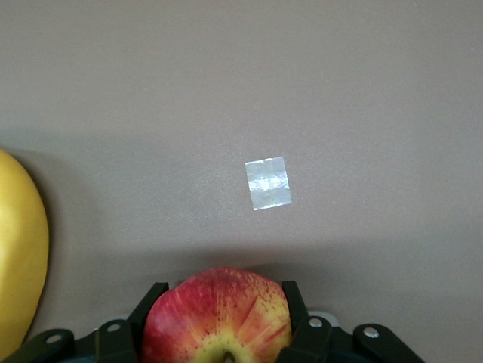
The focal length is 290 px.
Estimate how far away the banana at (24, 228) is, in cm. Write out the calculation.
True size ~ 9.5 cm
Endpoints: (24, 169), (24, 337)
Size in the image = 337 - 169 = 168 px
Depth = focal length * true size / size in the image = 290 * 9.5 / 168 = 16.4 cm
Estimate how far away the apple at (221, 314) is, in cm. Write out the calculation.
True size ~ 5.9 cm
Endpoints: (148, 314), (289, 314)
Size in the image = 289 - 148 = 141 px
Depth = focal length * true size / size in the image = 290 * 5.9 / 141 = 12.1 cm
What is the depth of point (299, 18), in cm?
18.6
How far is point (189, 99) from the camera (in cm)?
18.2
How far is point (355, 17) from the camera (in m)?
0.185
